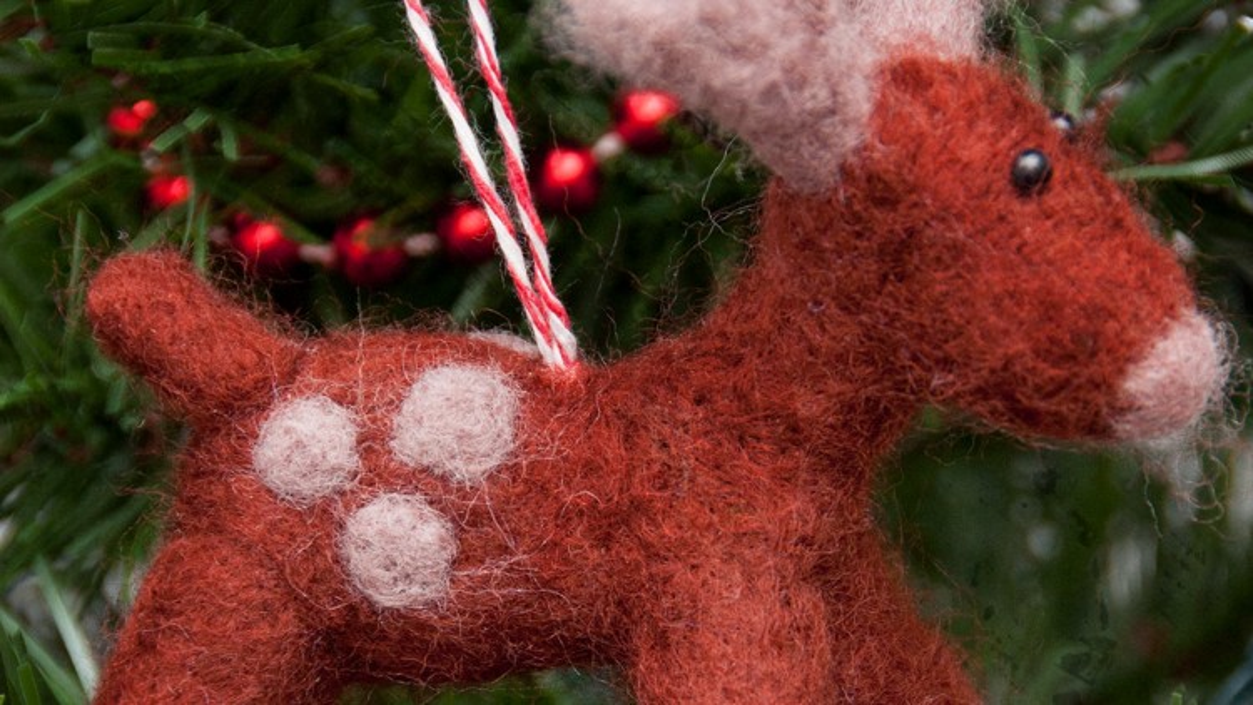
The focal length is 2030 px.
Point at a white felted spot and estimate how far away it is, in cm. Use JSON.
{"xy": [456, 421], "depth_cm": 17.1}
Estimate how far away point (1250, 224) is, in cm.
19.7
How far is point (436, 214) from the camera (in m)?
0.200
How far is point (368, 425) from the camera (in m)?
0.172
